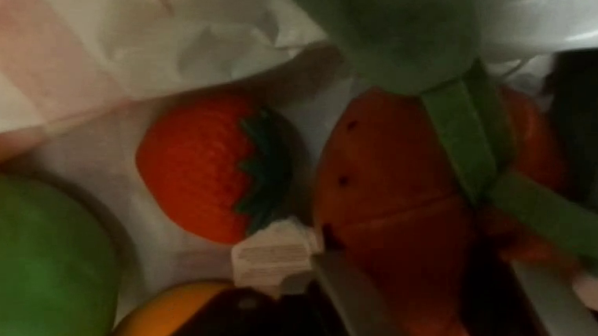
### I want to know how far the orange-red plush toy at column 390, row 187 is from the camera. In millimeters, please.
138

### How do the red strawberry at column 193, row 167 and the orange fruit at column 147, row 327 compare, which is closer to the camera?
red strawberry

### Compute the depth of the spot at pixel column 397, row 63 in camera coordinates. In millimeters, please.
123

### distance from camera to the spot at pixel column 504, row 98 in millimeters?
141

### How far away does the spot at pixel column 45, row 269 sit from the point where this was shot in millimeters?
177

